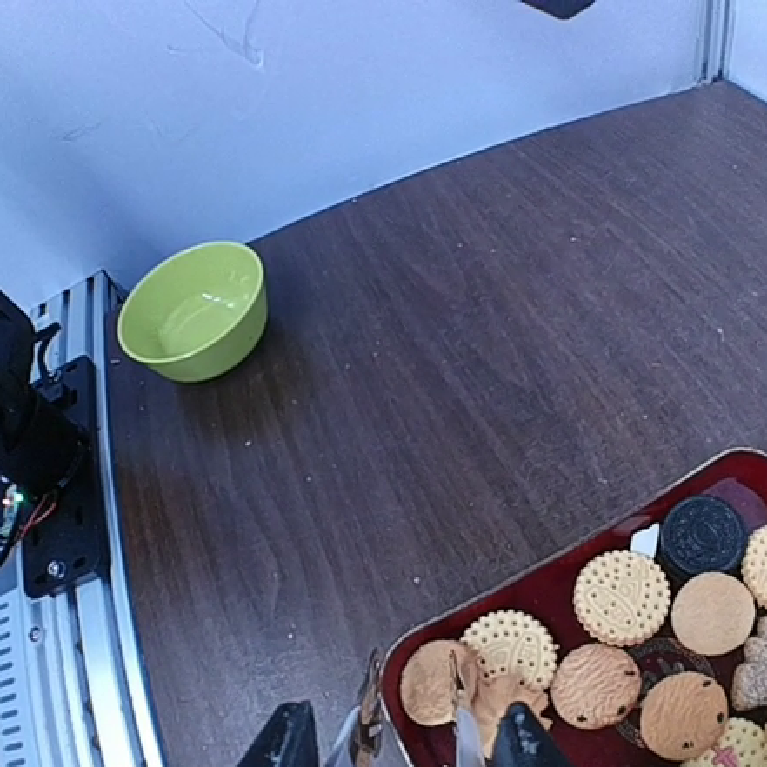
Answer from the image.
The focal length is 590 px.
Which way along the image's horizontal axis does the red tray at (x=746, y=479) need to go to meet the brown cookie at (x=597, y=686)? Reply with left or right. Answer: left
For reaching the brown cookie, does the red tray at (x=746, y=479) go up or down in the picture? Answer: down
